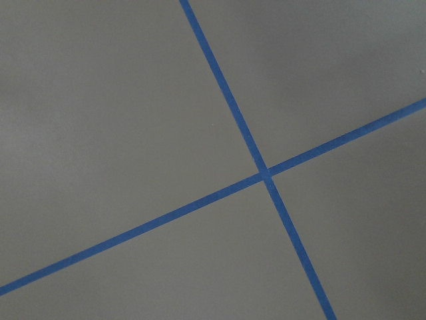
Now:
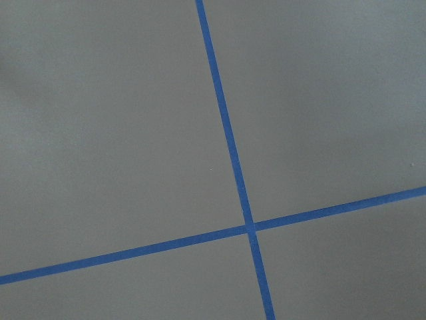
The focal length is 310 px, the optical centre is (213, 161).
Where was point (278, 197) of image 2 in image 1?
[287, 136]
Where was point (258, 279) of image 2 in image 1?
[283, 222]
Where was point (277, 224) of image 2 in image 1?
[292, 164]
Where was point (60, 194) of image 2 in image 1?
[68, 183]
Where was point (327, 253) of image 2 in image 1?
[349, 182]
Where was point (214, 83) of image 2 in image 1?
[195, 32]
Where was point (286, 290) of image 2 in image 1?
[314, 227]
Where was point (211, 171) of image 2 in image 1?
[212, 125]
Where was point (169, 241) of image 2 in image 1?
[186, 205]
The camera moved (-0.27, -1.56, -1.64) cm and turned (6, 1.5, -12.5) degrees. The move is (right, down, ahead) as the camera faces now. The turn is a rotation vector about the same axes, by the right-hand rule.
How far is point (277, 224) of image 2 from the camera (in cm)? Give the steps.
Match in image 1: (292, 164)
Lens distortion: small
Corrected for the turn = (292, 164) rotated by (-6, -1.5, 12.5) degrees = (278, 213)
Shift in y = 213 - 224 = -11 px
Pixels from centre = 213 - 161 = 52 px
Depth = (focal length * move down - pixels from centre * move ahead) / shift = (310 * (-1.56) - 52 * (-1.64)) / (-11) = (-483.6 - (-85.28)) / (-11) = -398.32 / (-11) = 36.2 cm
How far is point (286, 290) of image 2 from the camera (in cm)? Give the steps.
Match in image 1: (314, 227)
Lens distortion: small
Corrected for the turn = (314, 227) rotated by (-6, -1.5, 12.5) degrees = (288, 281)
Shift in y = 281 - 290 = -9 px, too small to triangulate
Depth by eye: about 35.5 cm
